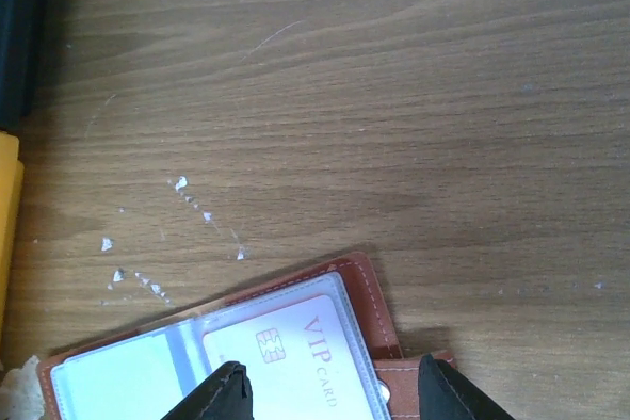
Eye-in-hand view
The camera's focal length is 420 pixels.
The side of the gripper that the card holder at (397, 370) is on is the right.
The remaining forward travel before the fingers are even with the card holder is 0.03 meters.
